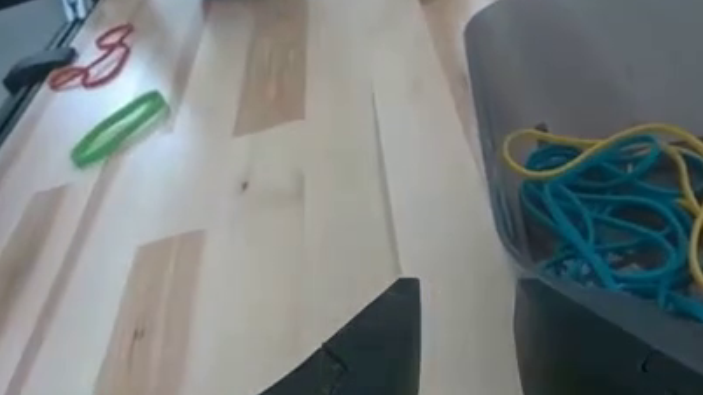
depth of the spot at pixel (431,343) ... 212 mm
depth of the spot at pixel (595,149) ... 219 mm
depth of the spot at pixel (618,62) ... 207 mm
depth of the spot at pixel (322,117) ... 343 mm
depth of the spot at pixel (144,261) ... 297 mm
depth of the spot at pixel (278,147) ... 334 mm
